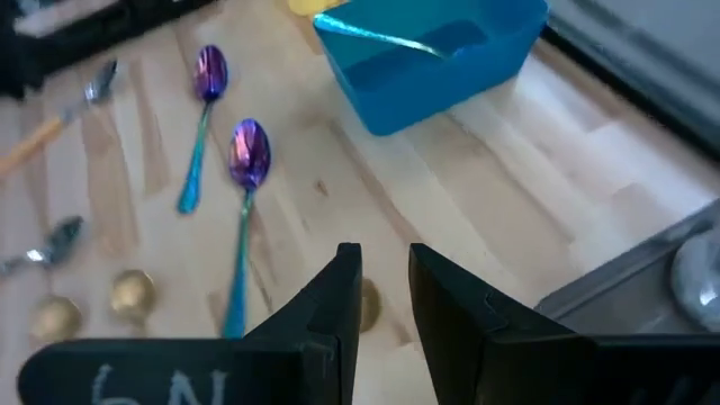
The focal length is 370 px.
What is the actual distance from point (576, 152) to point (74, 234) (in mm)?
456

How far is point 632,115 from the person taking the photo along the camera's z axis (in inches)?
12.51

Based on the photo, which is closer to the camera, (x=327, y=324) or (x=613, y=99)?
(x=327, y=324)

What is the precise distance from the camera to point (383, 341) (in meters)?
0.26

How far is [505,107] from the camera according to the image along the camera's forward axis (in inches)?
13.59

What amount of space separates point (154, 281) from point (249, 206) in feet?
0.34

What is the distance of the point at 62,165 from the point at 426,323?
1.562ft

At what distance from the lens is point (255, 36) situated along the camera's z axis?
1.513 feet

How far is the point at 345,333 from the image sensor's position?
0.199ft

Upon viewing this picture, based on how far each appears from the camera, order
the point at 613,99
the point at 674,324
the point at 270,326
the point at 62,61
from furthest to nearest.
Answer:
the point at 62,61 > the point at 613,99 > the point at 674,324 > the point at 270,326

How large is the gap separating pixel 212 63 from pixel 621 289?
43.7 cm

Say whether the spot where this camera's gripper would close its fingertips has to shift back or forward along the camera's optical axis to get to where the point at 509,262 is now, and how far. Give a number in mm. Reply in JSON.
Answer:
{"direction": "forward", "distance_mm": 167}

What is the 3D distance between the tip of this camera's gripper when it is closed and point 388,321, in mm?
176

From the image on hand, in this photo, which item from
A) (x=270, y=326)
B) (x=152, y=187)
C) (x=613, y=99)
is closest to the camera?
(x=270, y=326)

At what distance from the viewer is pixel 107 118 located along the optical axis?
0.43m

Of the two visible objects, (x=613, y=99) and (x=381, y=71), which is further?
(x=381, y=71)

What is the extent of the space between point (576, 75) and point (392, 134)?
18.6 centimetres

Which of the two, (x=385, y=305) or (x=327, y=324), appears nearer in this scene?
(x=327, y=324)

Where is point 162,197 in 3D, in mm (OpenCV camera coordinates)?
(-193, -1, 361)

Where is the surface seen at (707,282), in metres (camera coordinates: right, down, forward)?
(0.228, 0.055, 0.237)

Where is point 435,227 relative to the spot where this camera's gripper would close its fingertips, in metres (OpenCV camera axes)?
(0.053, 0.005, 0.190)

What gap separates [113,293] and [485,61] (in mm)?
370

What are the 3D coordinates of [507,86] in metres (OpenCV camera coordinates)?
(0.147, -0.110, 0.357)

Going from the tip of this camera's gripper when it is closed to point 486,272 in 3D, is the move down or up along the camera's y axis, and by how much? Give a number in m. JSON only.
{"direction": "down", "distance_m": 0.037}

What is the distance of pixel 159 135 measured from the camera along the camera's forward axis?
1.327ft

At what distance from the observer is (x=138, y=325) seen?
300mm

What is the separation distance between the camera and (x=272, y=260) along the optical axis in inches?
12.17
